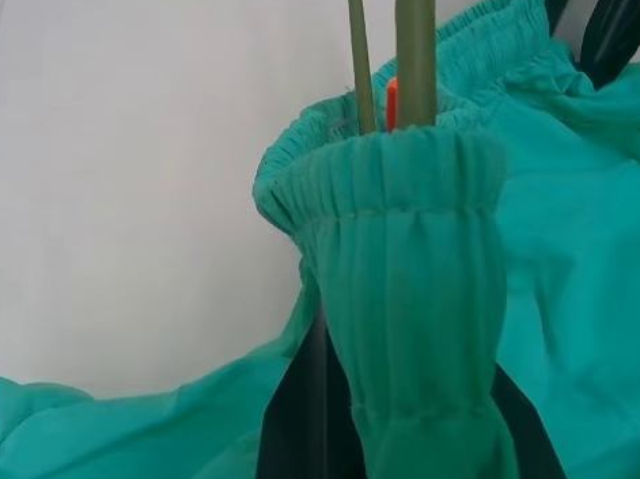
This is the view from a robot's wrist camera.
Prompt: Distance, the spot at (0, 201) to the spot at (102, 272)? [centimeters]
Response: roughly 9.0cm

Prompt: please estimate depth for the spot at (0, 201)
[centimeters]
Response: roughly 29.0cm

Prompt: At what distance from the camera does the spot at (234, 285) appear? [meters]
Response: roughly 0.232m

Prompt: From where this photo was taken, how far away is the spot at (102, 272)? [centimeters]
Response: roughly 24.9cm

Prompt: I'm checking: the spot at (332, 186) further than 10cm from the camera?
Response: no

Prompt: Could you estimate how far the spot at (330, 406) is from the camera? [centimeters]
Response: roughly 6.5cm

